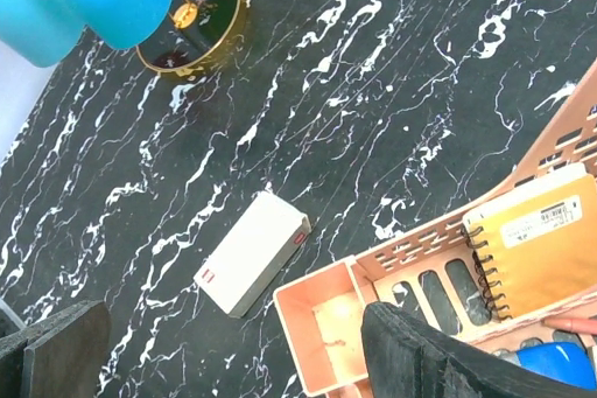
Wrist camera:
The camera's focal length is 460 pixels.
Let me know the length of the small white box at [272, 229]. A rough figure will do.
115mm
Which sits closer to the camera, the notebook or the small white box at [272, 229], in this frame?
the notebook
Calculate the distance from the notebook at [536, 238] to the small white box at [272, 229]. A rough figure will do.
214mm
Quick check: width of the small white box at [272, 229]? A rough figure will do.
60mm
